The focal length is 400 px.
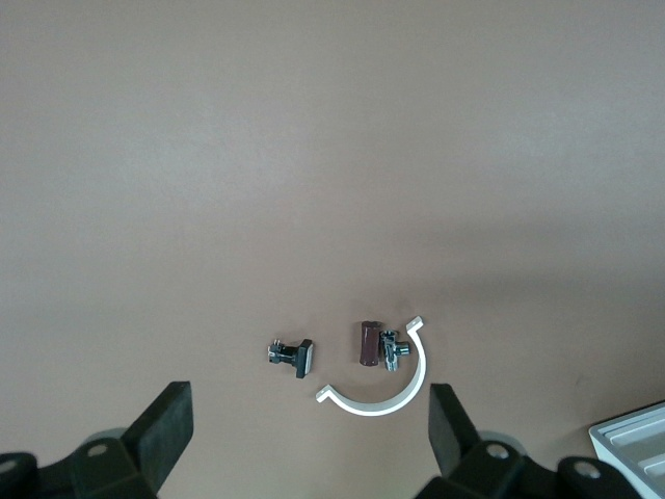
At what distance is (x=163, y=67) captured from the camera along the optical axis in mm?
557

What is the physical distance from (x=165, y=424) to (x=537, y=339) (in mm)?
605

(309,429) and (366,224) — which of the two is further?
(309,429)

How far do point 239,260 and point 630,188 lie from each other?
573 millimetres

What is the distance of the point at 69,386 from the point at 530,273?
73.6 cm

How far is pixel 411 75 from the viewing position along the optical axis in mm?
552

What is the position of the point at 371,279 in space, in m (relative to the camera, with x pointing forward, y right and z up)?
(0.598, 0.053, -0.037)

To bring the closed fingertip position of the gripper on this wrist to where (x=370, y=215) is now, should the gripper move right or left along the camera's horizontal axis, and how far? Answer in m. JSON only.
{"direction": "right", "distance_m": 0.060}

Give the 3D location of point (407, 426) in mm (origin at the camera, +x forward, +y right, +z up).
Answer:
(634, 114, -273)

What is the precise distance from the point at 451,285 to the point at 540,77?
31.3 centimetres

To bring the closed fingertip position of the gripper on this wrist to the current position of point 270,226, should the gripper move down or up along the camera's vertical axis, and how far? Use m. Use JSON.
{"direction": "up", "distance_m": 0.103}

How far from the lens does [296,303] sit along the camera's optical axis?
1.991 ft

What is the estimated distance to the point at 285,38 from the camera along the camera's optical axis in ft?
1.798

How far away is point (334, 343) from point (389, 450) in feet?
0.657

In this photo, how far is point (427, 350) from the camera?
2.013 ft

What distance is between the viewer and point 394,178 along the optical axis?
575 mm

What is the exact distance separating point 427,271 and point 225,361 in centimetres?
33.8

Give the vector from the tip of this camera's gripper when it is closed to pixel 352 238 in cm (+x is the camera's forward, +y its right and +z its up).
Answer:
(42.5, 3.5, 8.5)

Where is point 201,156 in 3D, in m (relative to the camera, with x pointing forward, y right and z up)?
(0.576, -0.193, 0.140)

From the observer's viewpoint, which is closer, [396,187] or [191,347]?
[396,187]

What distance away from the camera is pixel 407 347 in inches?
23.57

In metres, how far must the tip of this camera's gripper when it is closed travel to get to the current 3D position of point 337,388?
0.486

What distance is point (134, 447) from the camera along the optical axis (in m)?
0.115

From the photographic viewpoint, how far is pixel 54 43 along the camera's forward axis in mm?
555

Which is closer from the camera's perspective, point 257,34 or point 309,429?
point 257,34
